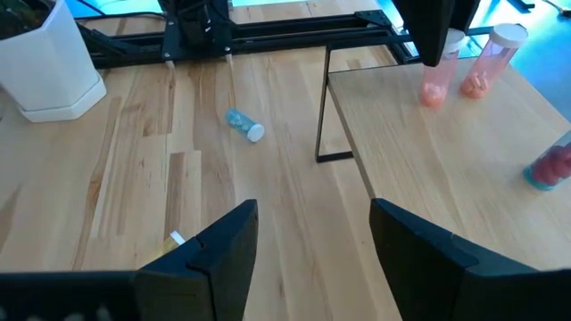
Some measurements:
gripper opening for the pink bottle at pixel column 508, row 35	0.9 in
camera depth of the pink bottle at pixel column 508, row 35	9.0 in
